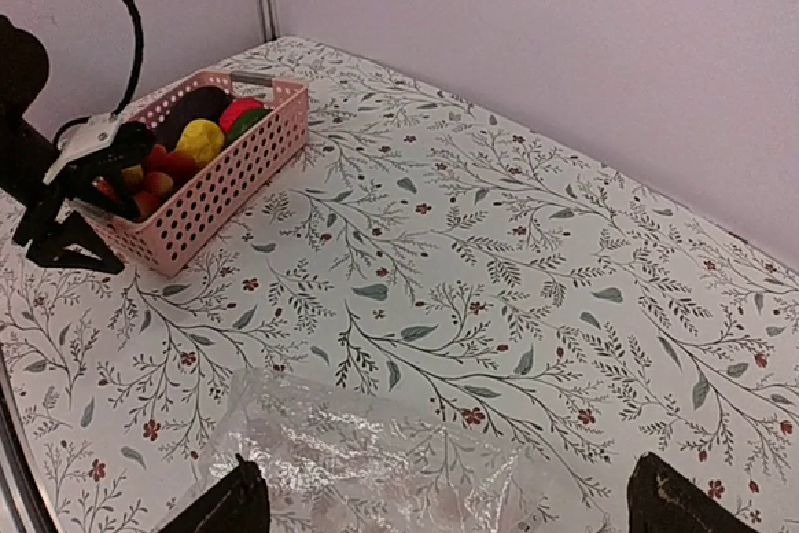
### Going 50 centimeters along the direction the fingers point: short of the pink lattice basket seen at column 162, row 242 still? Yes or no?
No

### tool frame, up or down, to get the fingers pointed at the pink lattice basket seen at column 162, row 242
down

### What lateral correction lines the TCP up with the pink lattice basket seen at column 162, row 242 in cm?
left by 26.9

